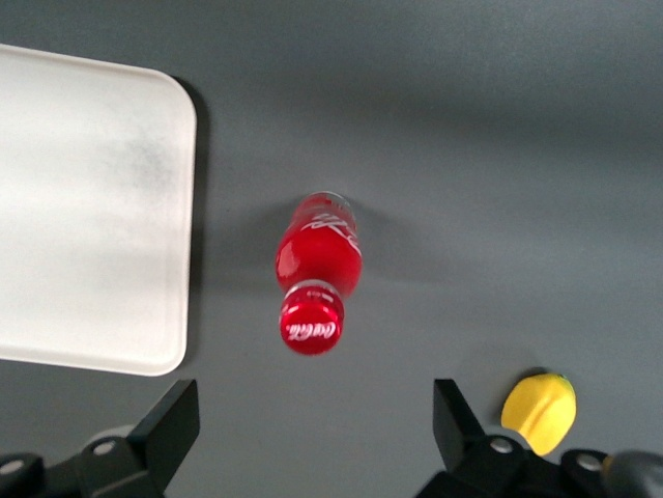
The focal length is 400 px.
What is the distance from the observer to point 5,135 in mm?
309

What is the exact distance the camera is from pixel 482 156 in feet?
1.066

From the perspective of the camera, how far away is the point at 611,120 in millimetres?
319

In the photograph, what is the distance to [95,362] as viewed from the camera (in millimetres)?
370

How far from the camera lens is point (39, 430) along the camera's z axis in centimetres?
39.6

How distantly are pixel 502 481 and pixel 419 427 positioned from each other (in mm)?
357

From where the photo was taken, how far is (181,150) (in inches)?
12.45

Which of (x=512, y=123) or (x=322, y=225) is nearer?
(x=322, y=225)

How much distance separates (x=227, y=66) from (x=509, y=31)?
0.701 ft

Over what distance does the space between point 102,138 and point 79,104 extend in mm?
29

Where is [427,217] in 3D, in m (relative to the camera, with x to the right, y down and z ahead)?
(0.077, -0.027, 0.339)

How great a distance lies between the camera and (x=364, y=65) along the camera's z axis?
0.302m

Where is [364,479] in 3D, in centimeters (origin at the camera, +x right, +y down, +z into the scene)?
(3.0, 24.8, 42.6)

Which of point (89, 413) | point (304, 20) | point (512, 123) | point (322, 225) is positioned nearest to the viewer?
point (322, 225)

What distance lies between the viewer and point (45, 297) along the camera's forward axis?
35.1 cm

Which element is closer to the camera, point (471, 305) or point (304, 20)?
point (304, 20)

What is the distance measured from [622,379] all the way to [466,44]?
1.164 ft

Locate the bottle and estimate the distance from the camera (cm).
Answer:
[318, 259], 20.4 cm
